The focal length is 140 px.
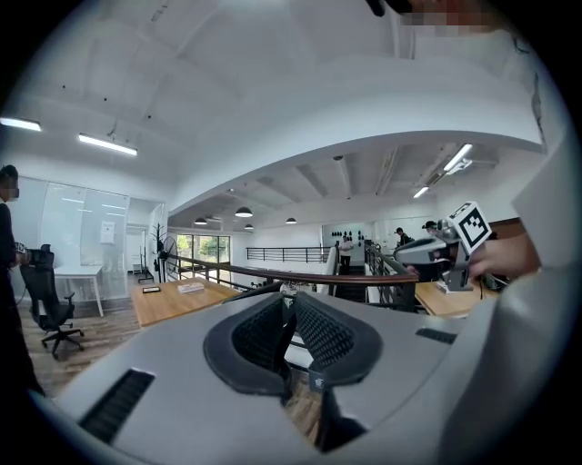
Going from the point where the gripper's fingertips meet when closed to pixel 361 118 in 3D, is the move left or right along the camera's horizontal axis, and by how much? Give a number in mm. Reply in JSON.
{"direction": "right", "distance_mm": 654}

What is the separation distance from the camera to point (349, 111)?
3.402 feet

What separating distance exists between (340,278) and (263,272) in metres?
0.788

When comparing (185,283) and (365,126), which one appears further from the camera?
(185,283)

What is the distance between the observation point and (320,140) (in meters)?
1.159

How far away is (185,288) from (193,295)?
0.187 m

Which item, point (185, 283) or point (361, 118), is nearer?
point (361, 118)

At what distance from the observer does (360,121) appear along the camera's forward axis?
3.236 ft

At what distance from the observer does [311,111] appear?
123.5 centimetres

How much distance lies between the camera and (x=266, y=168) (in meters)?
1.485

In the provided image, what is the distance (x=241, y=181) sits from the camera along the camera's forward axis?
1757mm

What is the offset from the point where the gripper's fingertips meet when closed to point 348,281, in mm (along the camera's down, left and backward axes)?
(353, -449, -873)

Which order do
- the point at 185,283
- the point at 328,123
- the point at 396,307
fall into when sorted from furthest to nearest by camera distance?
the point at 185,283 → the point at 328,123 → the point at 396,307

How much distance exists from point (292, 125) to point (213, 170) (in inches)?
57.00

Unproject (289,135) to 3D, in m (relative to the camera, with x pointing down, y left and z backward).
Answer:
(-1.023, 0.005, -1.330)

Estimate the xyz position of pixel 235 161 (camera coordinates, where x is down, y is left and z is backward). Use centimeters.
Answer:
(-94.3, 76.1, -171.4)

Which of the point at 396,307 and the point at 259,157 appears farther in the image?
the point at 259,157

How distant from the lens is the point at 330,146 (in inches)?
44.39

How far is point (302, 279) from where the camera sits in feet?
3.779

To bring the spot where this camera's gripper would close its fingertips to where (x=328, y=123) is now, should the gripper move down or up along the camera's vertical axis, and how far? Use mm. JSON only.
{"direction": "up", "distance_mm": 1106}

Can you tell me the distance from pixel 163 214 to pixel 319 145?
3807 mm

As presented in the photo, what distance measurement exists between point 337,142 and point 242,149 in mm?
1274

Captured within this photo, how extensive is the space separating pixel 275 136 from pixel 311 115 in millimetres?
475

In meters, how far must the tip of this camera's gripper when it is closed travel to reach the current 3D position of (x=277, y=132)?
1.779

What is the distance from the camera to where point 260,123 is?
1575mm

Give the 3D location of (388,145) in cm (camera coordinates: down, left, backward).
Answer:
(-78.6, -92.7, -100.8)

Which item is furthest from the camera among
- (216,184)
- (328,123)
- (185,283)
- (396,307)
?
(216,184)
